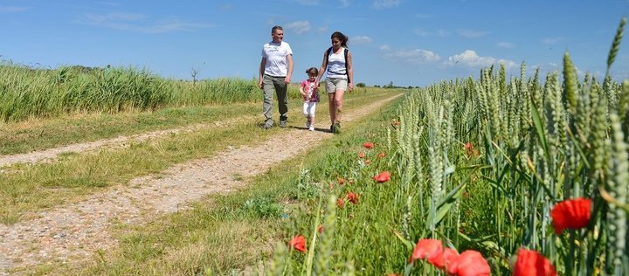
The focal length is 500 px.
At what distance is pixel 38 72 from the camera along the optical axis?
40.3 feet

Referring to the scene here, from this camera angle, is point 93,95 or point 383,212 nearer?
point 383,212

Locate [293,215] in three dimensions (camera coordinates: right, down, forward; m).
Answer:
(-0.13, 0.49, 3.18)

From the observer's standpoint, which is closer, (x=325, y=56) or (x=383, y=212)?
(x=383, y=212)

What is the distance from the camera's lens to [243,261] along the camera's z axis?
2.73 meters

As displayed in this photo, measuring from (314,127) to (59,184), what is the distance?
7.15 meters

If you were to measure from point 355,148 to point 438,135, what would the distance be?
17.4ft

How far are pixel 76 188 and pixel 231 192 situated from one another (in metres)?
1.59

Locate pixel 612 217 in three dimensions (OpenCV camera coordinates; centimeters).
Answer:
(45, 12, 75)

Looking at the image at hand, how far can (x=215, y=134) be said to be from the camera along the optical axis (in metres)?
9.07

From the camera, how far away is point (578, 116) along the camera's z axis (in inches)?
35.7

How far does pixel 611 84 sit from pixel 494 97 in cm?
119

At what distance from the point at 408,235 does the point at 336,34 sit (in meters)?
8.24

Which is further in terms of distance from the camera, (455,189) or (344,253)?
(344,253)

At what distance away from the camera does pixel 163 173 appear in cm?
608

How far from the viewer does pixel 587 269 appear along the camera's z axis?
3.14ft

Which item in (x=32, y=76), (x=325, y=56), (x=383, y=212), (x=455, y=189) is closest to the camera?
(x=455, y=189)

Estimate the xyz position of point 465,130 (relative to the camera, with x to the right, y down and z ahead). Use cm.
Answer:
(122, -6, 405)

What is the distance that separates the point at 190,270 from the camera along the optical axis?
2703 millimetres

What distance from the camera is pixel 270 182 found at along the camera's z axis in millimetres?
5422

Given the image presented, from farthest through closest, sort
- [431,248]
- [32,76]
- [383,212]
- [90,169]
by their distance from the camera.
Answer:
[32,76] > [90,169] > [383,212] > [431,248]

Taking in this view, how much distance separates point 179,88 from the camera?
17.7 metres

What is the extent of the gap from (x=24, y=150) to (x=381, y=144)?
510 cm
